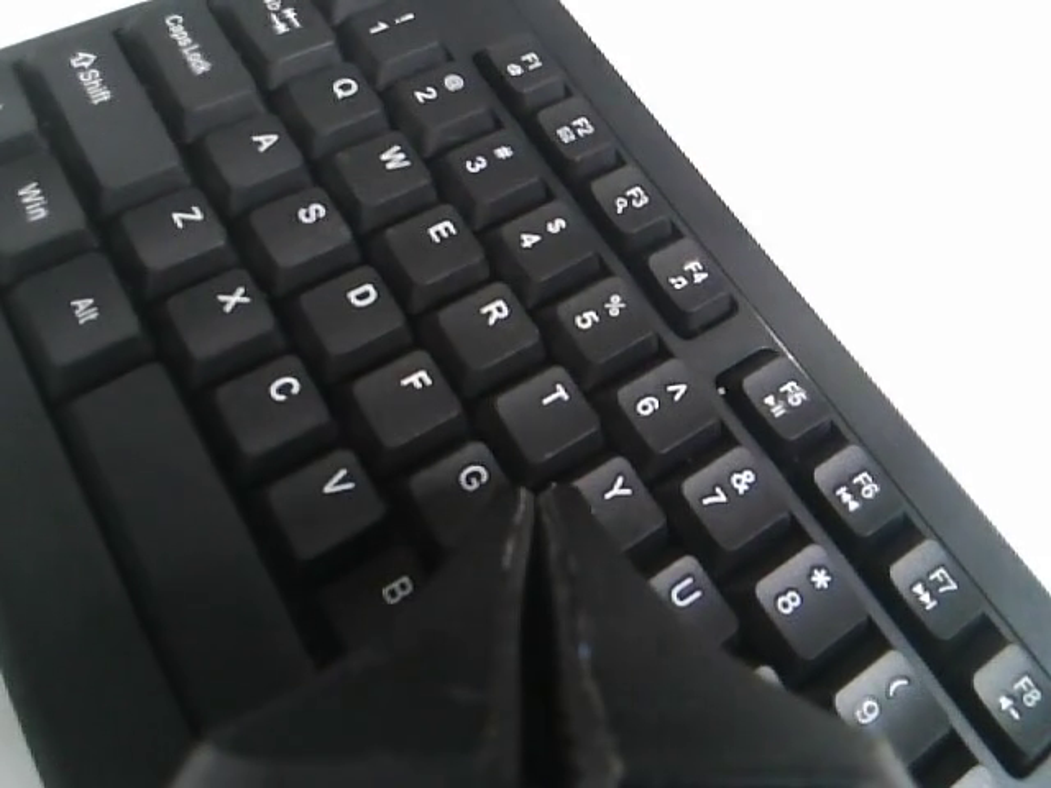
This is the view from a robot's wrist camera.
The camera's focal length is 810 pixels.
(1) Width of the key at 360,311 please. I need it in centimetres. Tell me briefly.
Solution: For the key at 360,311, the width is 1.7cm.
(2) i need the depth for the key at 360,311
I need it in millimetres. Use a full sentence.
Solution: The z-distance from the camera to the key at 360,311 is 139mm.
